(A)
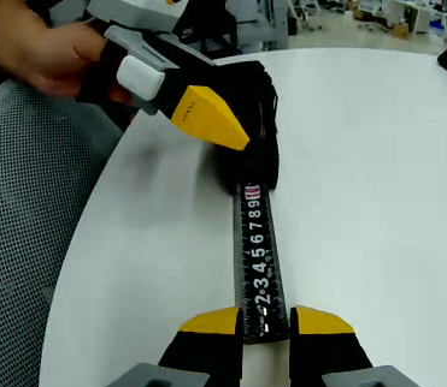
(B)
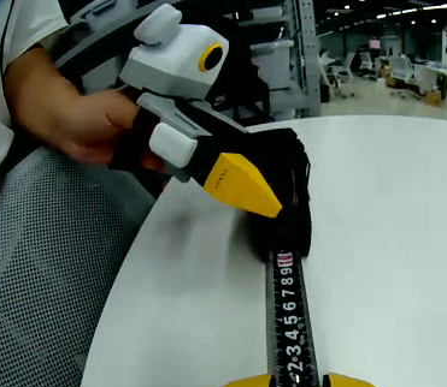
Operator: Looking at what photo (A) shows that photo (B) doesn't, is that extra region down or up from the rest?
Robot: down
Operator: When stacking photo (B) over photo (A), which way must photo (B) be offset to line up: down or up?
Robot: up
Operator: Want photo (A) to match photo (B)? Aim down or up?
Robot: up
